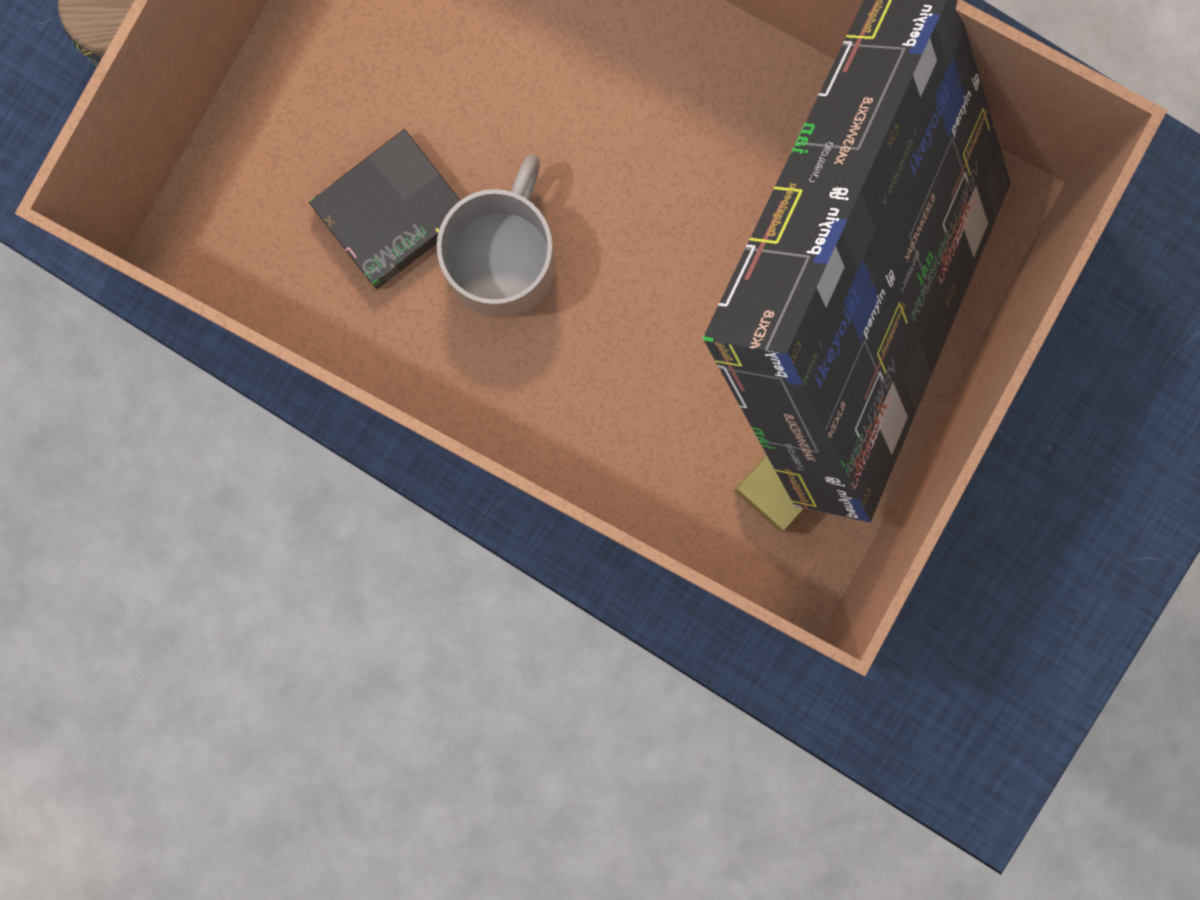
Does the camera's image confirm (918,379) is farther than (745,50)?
No

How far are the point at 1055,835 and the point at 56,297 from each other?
1363mm

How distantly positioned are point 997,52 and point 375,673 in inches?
49.45

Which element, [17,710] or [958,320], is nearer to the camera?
[958,320]

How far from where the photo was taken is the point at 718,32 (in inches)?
53.68

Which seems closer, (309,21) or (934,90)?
(934,90)

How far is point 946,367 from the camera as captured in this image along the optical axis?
4.432ft

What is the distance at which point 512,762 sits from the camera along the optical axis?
2186 millimetres

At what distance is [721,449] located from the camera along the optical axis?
4.423 ft

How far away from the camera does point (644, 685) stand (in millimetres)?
2190

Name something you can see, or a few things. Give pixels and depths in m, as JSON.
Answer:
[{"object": "box", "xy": [863, 256], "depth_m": 1.092}]

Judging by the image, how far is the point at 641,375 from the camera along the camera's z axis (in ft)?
4.432

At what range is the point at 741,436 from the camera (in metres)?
1.349

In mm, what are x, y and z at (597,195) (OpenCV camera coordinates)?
(-2, -189, 1358)

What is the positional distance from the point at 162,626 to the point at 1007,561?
119.0cm

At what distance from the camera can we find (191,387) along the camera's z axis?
2209 millimetres

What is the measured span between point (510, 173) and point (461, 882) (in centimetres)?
109.6

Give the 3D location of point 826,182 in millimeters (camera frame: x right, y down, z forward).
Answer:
(134, -159, 1085)
